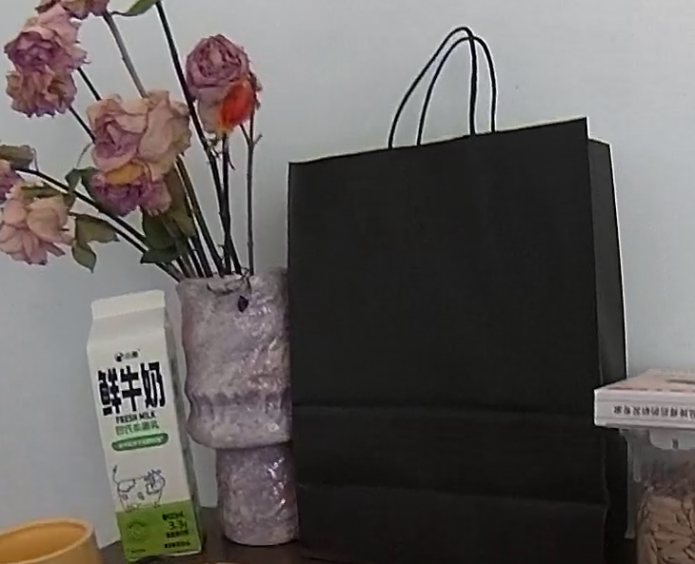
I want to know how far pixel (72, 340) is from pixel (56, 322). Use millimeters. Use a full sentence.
Taking depth into account, pixel (72, 340) and pixel (56, 322) are 41 mm apart.
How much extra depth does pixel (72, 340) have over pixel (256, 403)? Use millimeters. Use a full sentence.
From the camera, pixel (72, 340) is more distant than pixel (256, 403) by 289 mm.
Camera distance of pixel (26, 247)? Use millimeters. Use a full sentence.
Measured from the camera, pixel (26, 247) is 570 mm away.
